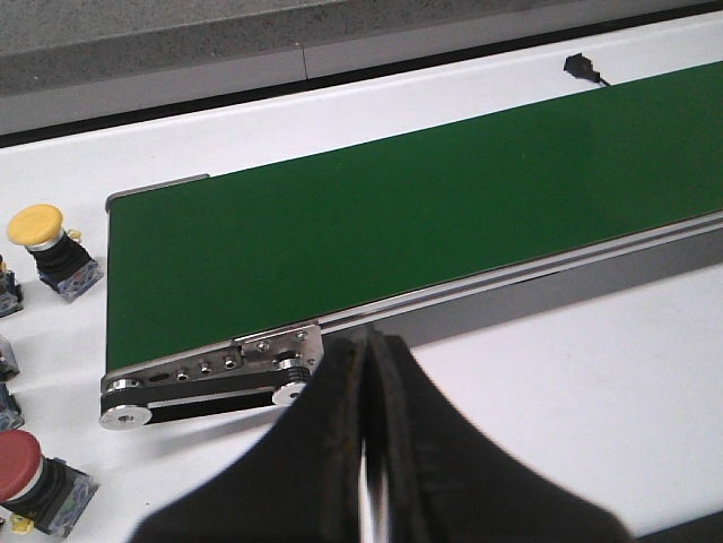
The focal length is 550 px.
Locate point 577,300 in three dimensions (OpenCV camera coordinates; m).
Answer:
(0.164, 0.041, 0.423)

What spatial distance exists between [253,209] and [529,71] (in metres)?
0.38

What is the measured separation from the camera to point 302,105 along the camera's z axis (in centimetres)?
59.6

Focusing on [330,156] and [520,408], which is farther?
[330,156]

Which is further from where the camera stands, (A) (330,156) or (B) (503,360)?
(A) (330,156)

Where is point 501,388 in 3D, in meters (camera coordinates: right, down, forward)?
(0.095, 0.098, 0.383)

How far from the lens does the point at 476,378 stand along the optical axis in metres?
0.39

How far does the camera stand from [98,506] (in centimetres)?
34.6

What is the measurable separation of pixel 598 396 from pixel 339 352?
322 millimetres

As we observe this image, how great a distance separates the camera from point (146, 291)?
0.36 metres

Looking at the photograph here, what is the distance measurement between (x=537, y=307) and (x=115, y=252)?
1.005ft

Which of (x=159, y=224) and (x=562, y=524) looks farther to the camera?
(x=159, y=224)

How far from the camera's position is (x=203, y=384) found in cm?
33.1

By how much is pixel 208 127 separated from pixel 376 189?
0.25 m

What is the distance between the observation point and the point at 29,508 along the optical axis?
307mm

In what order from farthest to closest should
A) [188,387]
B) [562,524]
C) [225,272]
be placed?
1. [225,272]
2. [188,387]
3. [562,524]

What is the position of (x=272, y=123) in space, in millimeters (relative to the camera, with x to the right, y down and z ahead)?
(-93, -128, 579)

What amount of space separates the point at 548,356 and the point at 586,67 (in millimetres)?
357

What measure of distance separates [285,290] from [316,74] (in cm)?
33.2

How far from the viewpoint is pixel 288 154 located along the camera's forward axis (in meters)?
0.55

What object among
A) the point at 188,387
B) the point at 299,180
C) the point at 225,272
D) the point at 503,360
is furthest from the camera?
the point at 299,180

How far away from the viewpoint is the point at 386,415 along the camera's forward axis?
0.291 ft

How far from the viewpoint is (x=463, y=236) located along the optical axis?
379mm
